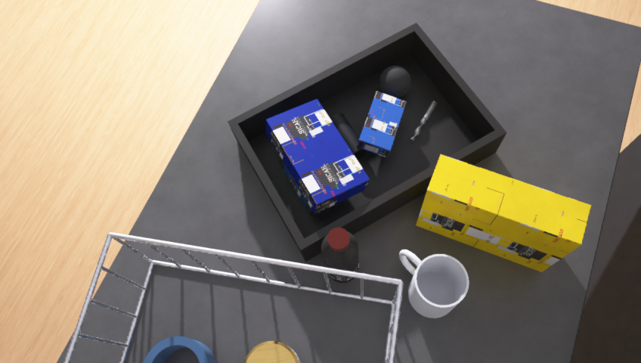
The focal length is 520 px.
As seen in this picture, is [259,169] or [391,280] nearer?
[391,280]

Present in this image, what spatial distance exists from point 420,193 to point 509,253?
16.8cm

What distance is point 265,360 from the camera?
77.2cm

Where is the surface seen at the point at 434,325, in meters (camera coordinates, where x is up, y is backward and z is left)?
(-0.223, -0.807, -0.176)

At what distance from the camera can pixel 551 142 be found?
909mm

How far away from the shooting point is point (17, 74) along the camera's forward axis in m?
2.056

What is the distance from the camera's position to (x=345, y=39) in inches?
40.25

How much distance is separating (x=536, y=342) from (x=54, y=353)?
1.463 metres

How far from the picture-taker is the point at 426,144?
92.1cm

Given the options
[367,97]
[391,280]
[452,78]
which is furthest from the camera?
[367,97]

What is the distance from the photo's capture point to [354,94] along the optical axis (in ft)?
3.182

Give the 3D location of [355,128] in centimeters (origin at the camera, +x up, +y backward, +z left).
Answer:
(9.5, -94.3, -6.3)

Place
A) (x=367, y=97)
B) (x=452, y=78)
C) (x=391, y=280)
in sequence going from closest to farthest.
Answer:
(x=391, y=280) → (x=452, y=78) → (x=367, y=97)

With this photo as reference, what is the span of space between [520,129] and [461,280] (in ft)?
1.060

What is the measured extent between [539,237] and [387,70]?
1.282 ft

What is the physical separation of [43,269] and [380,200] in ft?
4.603

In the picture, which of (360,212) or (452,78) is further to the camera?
(452,78)

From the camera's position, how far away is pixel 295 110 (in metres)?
0.859

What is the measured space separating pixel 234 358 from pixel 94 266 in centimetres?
110.9

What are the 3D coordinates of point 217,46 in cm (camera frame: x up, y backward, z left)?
(52.7, -203.8, 40.3)

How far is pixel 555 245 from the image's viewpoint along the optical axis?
2.330 ft

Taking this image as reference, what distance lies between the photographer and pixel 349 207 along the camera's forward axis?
887 millimetres
